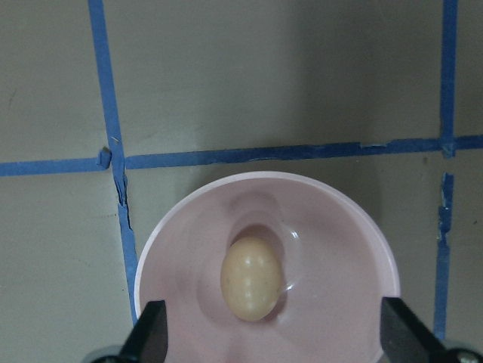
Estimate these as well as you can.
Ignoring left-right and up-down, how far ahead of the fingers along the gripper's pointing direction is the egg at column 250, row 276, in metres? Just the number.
0.068
